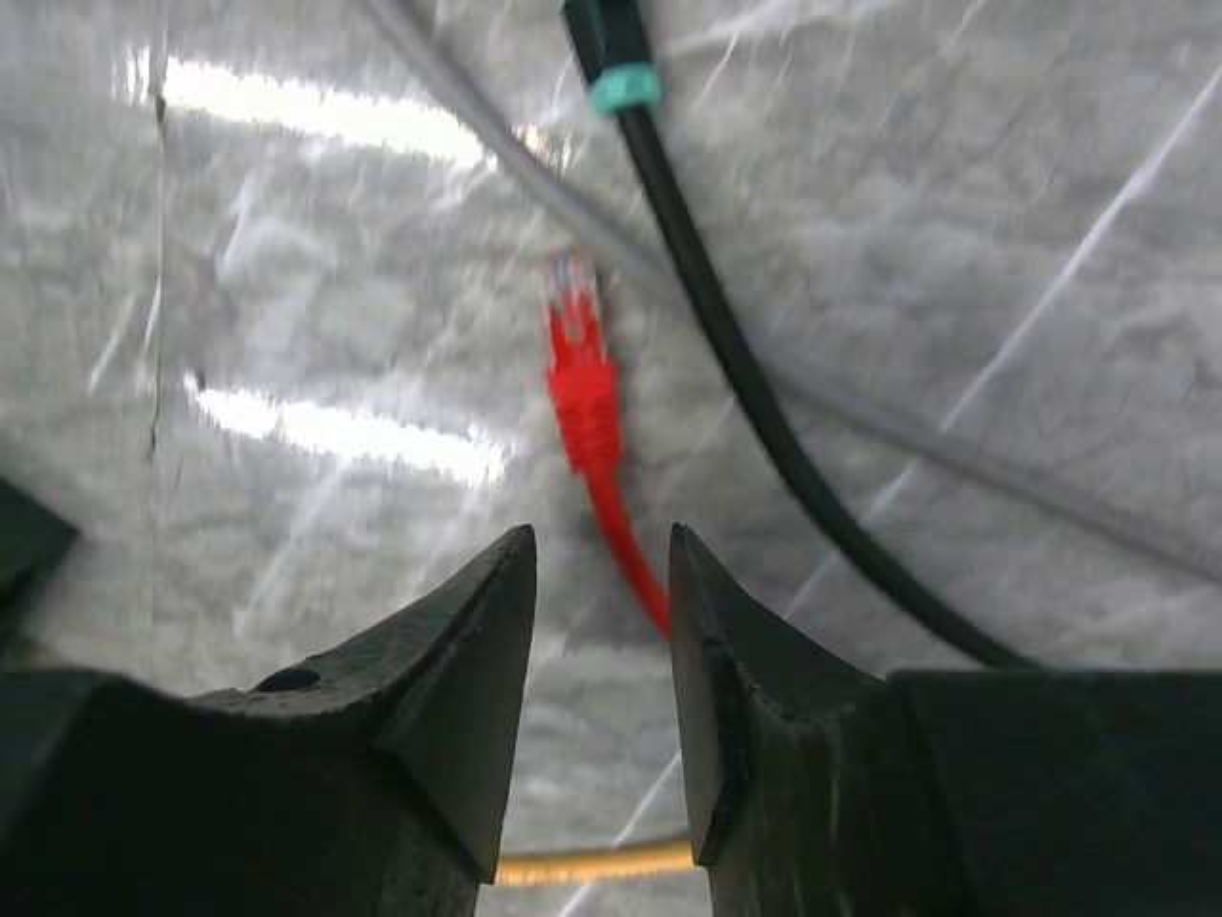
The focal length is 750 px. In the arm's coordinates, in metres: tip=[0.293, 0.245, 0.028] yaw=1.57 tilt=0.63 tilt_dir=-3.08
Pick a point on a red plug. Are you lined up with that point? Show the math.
Red plug: at (579, 375)
Spot straight below the gripper: (604, 524)
Offset right in the picture ≈ -0.004 m
Offset up in the picture ≈ 0.033 m
Picture right, in the arm's axes = (cos(yaw), sin(yaw)) = (cos(1.57), sin(1.57)) = (0.001, 1.000)
Picture up, in the arm's axes = (-sin(yaw), cos(yaw)) = (-1.000, 0.001)
Move = offset right × picture right + offset up × picture up = -0.004 × (0.001, 1.000) + 0.033 × (-1.000, 0.001) = (-0.033, -0.004) m
Target = tip + move = (0.293, 0.245) + (-0.033, -0.004) = (0.260, 0.241) m
Length of the move = √((-0.033)² + (-0.004)²) = 0.033 m
Lined up (within 0.02 m)? 0.033 ≥ 0.02, so no
